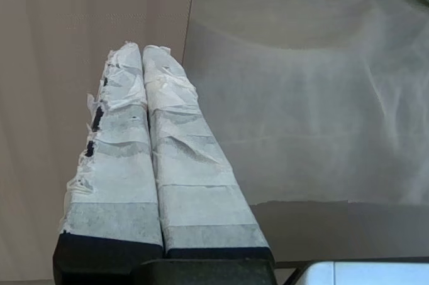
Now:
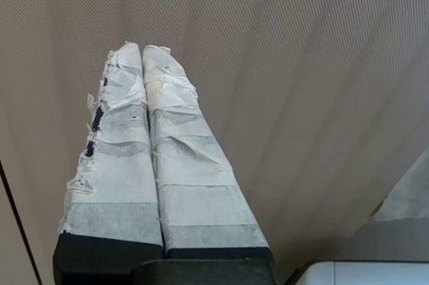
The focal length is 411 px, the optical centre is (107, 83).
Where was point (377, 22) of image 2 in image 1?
[22, 2]
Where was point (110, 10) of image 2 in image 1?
out of view
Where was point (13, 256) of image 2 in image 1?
out of view
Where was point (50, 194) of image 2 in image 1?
out of view
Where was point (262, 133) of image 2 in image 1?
out of view
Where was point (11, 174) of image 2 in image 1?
out of view
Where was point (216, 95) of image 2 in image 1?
out of view
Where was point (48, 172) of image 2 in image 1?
out of view
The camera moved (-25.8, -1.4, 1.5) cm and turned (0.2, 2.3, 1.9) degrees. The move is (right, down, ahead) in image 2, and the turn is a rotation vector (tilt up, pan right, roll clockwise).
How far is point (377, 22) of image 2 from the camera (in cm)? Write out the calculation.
In image 1: (22, 2)
Lens distortion: small
With the camera's turn undone = (22, 2) rotated by (-0.2, -2.3, -1.9) degrees = (2, 6)
Shift in x = 2 − 377 = -375 px
Pixels from centre = 2 − 107 = -105 px
Depth = (focal length × move right − pixels from centre × move ahead) / shift = (411 × (-25.8) − (-105) × 1.5) / (-375) = (-10603.8 − (-157.5)) / (-375) = -10446.3 / (-375) = 27.9 cm
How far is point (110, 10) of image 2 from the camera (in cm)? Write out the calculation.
In image 1: out of view, so can't triangulate
Estimated depth ≈ 25.4 cm
